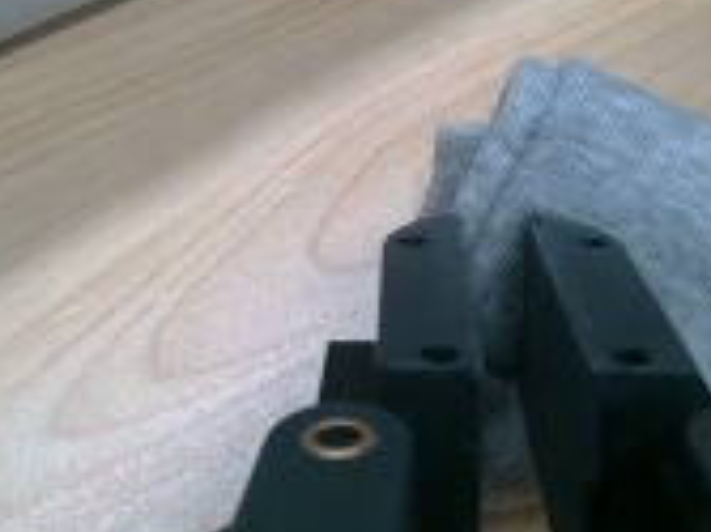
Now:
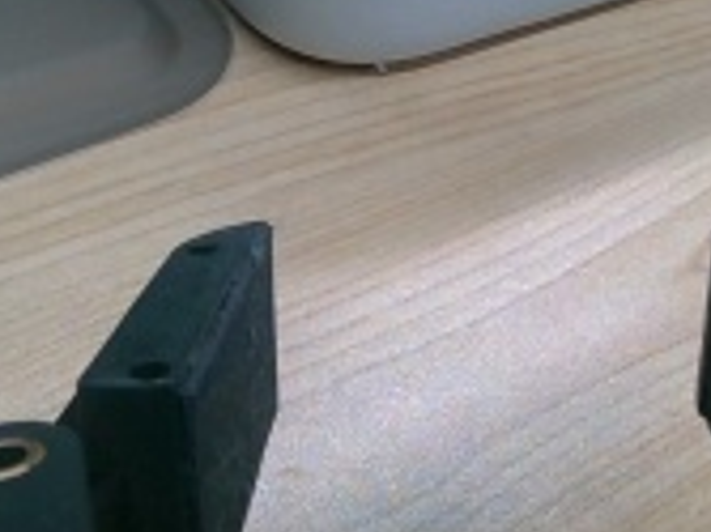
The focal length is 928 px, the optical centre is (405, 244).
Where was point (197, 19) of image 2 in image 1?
out of view
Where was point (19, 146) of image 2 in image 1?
out of view
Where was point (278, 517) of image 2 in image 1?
out of view
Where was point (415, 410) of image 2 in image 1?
out of view
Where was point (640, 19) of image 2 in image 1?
out of view
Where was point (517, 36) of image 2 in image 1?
out of view
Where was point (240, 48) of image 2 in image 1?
out of view
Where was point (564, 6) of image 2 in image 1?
out of view
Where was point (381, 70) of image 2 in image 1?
out of view
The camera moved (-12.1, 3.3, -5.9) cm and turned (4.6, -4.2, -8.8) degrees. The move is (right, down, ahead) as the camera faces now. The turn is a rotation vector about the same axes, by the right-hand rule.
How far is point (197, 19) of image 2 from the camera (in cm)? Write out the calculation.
Same point in image 1: out of view, so can't triangulate
Depth by eye: about 19.5 cm
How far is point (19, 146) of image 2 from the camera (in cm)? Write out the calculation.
Same point in image 1: out of view, so can't triangulate
Depth by eye: about 16.4 cm
